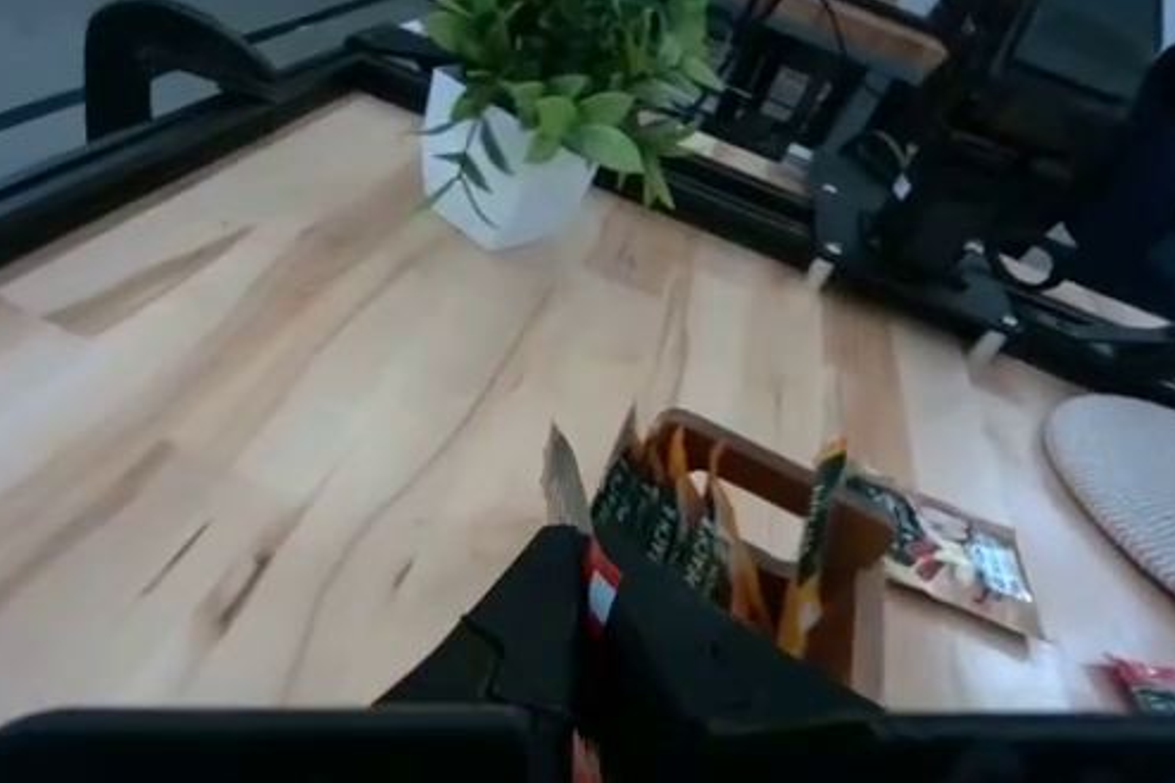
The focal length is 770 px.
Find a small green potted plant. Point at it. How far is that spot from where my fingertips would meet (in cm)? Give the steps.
Where the fingertips would meet: pixel (581, 564), depth ≈ 11.0 cm
Small green potted plant: pixel (617, 48), depth ≈ 32.3 cm
Forward = object depth - fingertip depth = 32.3 - 11.0 = 21.3 cm
Right of the fingertips ≈ 3.5 cm
Down from the fingertips ≈ -18.0 cm
Distance = √(forward² + right² + down²) = √(21.3² + 3.5² + (-18.0)²) = 28.1 cm
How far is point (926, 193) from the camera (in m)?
0.430
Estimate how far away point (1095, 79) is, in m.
0.362
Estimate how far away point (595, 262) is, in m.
0.407
